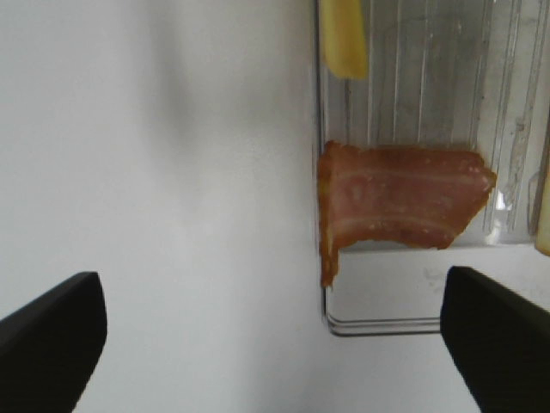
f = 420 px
Tell me the distance from the viewpoint to pixel column 397, row 122. -> Approximately 189 millimetres
Please determine whether pixel column 121, row 231 is closer to the camera than pixel column 265, row 398. -> Yep
What's the depth of pixel column 351, row 297 in this frame? -> Approximately 225 millimetres
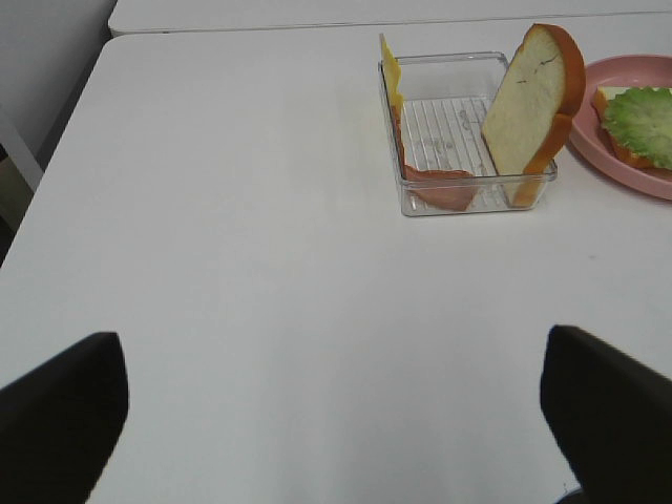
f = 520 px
Tell me the distance from the viewpoint to pixel column 373, row 92. -> Approximately 598 millimetres
Please determine whether pixel column 16, row 410 is closer to the camera than pixel column 167, row 88. -> Yep
What's the depth of pixel column 227, row 266 in this frame? -> Approximately 443 millimetres
